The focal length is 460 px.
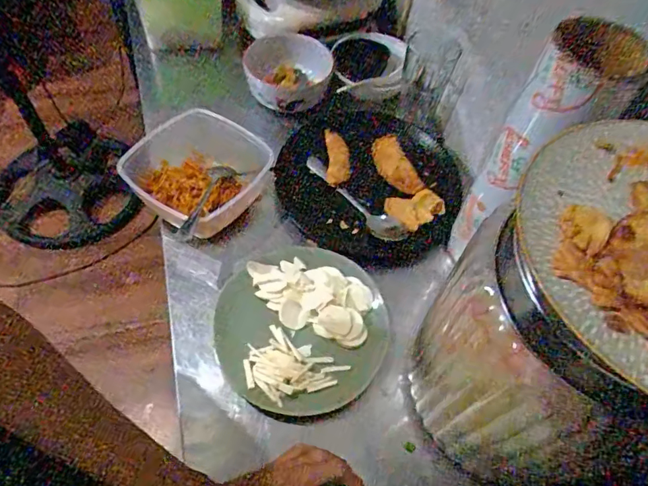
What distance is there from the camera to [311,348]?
546mm

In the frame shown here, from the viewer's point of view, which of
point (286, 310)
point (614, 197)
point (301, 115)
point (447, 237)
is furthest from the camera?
point (301, 115)

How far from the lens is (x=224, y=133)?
2.179ft

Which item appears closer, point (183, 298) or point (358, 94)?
point (183, 298)

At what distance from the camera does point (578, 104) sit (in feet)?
1.292

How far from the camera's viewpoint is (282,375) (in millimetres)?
520

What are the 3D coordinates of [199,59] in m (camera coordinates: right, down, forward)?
(-0.228, -0.337, 0.852)

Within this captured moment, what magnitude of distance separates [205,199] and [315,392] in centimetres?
29.6

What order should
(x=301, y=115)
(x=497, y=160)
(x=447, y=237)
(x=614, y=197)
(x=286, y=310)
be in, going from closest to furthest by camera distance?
1. (x=614, y=197)
2. (x=497, y=160)
3. (x=286, y=310)
4. (x=447, y=237)
5. (x=301, y=115)

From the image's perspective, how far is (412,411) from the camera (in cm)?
51.9

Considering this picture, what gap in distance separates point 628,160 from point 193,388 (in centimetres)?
47.6

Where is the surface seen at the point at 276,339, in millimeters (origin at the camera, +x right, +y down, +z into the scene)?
(-57, 114, 549)

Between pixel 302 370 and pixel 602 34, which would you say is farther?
pixel 302 370

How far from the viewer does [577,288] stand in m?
0.266

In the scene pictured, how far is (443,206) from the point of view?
2.120 feet

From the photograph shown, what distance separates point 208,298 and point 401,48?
0.547m

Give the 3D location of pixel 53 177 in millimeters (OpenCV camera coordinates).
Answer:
(-343, -82, 588)

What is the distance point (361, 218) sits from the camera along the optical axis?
2.178 feet

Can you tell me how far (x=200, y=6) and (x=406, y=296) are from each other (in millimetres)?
622

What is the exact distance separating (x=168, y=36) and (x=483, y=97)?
0.570 meters

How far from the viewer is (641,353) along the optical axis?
246mm

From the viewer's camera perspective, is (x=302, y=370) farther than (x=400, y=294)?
No

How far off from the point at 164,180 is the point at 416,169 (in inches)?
14.38
